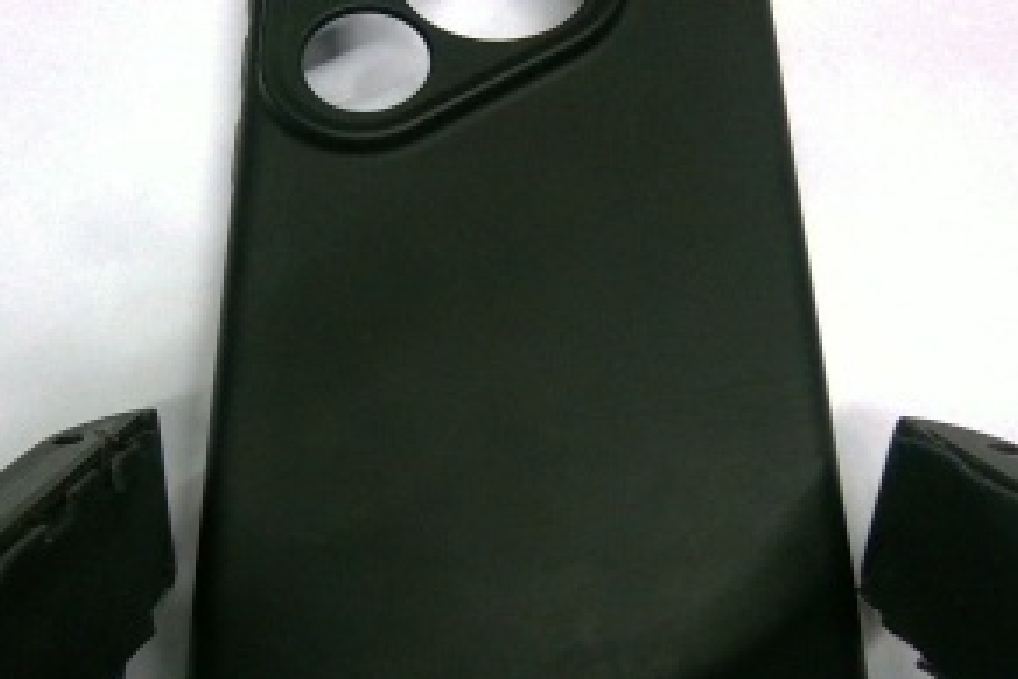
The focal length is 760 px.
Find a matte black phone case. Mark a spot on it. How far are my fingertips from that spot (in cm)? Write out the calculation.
Where the fingertips would meet: at (512, 471), depth: about 11.4 cm
Matte black phone case: at (526, 649), depth: about 8.5 cm
Forward = object depth - fingertip depth = 8.5 - 11.4 = -2.9 cm
Right of the fingertips: about -0.1 cm
Down from the fingertips: about 1.8 cm
Distance = sqrt(forward^2 + right^2 + down^2) = sqrt((-2.9)^2 + (-0.1)^2 + 1.8^2) = 3.4 cm
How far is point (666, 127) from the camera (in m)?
0.10
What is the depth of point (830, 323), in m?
0.11
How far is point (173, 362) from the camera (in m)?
0.10
